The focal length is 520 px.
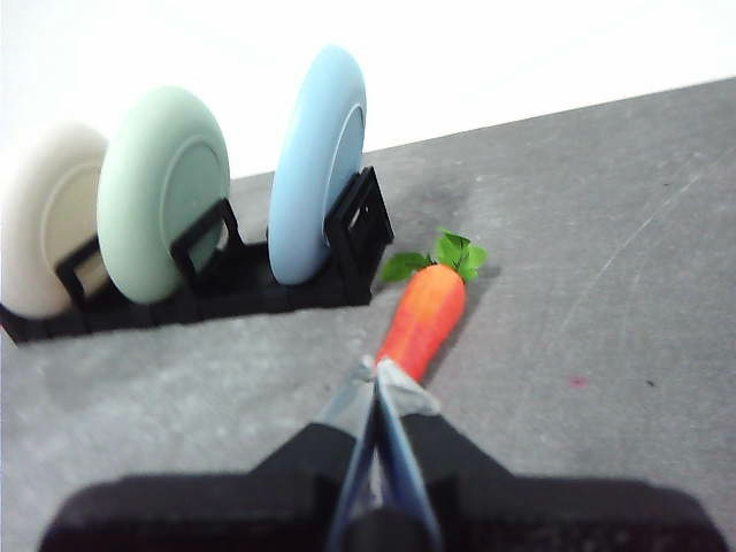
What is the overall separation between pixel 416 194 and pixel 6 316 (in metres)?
0.449

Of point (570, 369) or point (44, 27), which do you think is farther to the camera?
point (44, 27)

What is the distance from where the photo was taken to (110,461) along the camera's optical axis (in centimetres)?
34.8

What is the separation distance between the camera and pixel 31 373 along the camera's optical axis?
19.11 inches

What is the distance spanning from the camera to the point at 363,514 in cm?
8.7

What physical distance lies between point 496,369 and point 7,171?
1.378ft

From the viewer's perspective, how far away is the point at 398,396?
0.109m

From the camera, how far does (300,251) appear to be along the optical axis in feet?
1.307

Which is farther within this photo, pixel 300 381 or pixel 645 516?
pixel 300 381

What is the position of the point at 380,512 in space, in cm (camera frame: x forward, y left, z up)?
(8.7, 0.0, -4.0)

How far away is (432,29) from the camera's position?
687mm

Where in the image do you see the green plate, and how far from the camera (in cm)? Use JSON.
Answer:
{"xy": [155, 190], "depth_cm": 40.6}

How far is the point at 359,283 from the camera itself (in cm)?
42.7

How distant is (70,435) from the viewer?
1.267 ft

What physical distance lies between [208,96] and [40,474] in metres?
0.601

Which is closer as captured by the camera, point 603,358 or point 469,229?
point 603,358

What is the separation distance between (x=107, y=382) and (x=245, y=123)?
494mm

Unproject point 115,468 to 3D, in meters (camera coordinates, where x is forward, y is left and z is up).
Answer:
(0.341, 0.171, -0.127)
